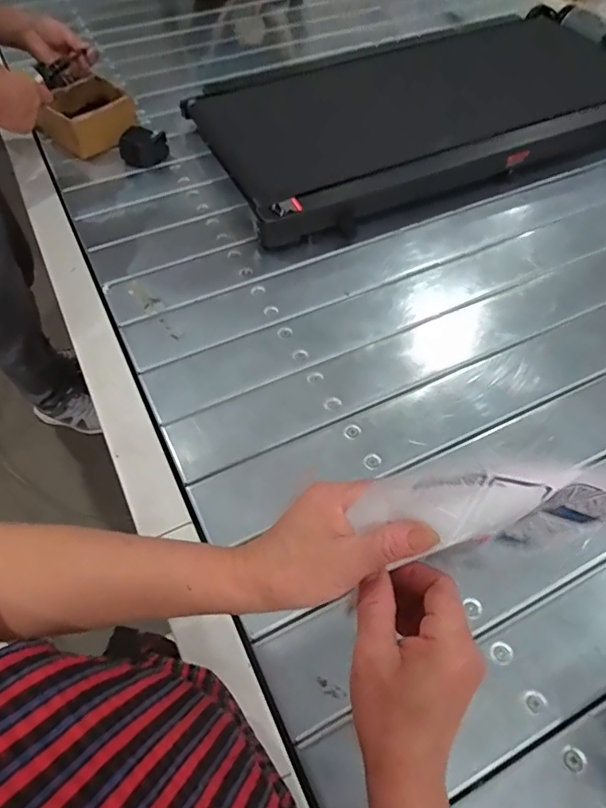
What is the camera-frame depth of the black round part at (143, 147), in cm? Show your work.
Edge pixels: (118, 147), (169, 147)
Actual size across the line of sight: about 10.6 cm
Apparent size = 169 - 118 = 51 px
Focal length: about 510 px
Depth = focal length * actual size / apparent size = 510 * 10.6 / 51 = 106.0 cm
